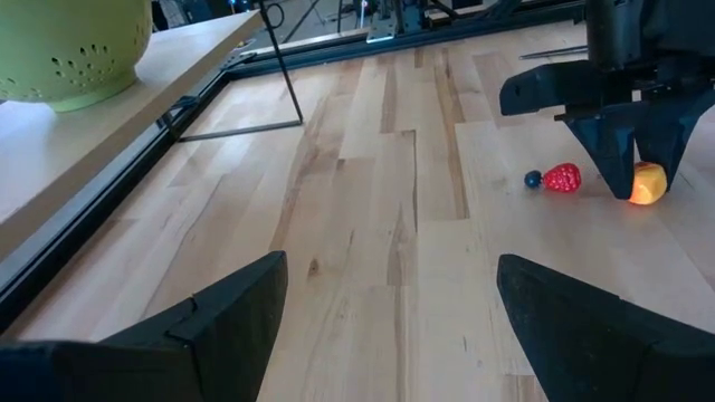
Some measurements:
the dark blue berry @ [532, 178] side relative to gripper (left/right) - right
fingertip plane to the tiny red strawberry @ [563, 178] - 18 cm
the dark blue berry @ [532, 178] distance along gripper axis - 19 cm
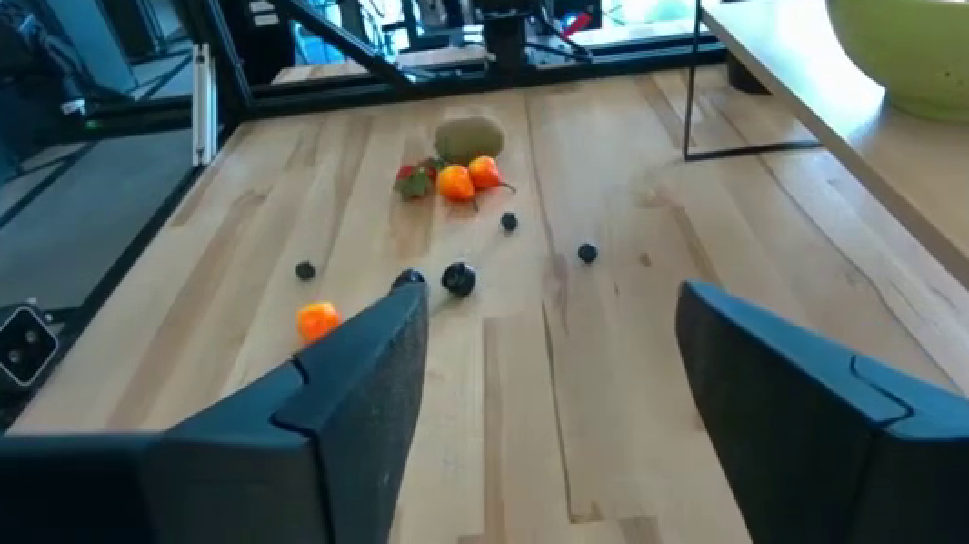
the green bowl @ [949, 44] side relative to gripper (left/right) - right
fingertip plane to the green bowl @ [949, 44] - 16 cm
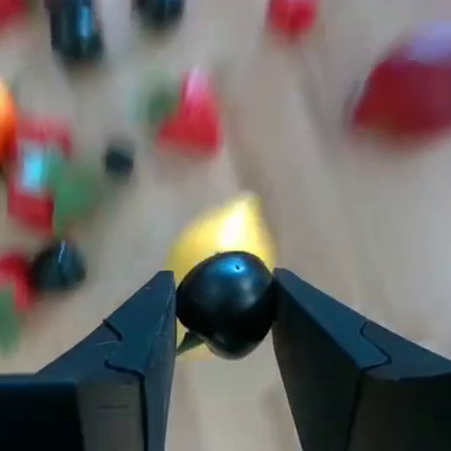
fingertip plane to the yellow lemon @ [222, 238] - 5 cm
